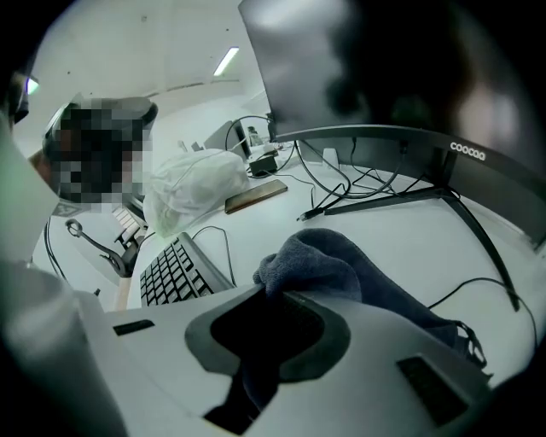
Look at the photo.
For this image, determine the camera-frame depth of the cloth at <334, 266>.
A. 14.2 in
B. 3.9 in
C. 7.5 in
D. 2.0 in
B. 3.9 in

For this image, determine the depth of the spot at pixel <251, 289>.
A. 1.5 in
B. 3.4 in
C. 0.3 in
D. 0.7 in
B. 3.4 in

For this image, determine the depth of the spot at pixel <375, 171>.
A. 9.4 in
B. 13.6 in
A. 9.4 in

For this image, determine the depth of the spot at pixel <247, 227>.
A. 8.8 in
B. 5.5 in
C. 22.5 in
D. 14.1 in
A. 8.8 in

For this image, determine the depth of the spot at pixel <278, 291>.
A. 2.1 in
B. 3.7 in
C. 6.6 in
B. 3.7 in

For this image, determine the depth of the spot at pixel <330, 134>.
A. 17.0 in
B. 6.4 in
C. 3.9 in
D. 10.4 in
B. 6.4 in

